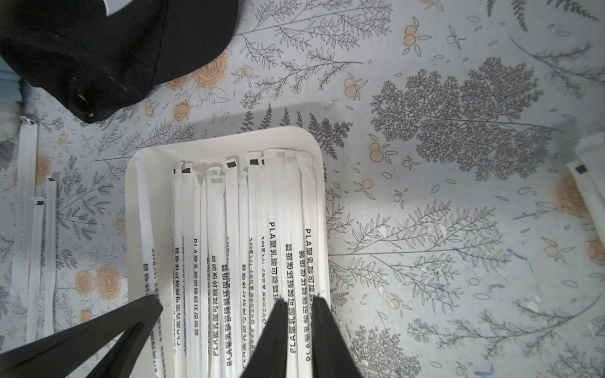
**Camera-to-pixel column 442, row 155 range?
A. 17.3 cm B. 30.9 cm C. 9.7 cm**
A

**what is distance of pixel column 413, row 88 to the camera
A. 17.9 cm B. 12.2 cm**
A

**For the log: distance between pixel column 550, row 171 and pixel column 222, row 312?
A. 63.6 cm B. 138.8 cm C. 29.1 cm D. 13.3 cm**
C

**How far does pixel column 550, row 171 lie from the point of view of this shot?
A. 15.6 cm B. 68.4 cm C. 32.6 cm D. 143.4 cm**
A

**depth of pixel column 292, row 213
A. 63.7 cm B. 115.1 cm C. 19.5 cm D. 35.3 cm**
C

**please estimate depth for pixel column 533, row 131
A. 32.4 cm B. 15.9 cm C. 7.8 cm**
B

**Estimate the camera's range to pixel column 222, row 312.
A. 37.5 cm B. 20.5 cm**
B

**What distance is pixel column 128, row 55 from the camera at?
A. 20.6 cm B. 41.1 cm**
A

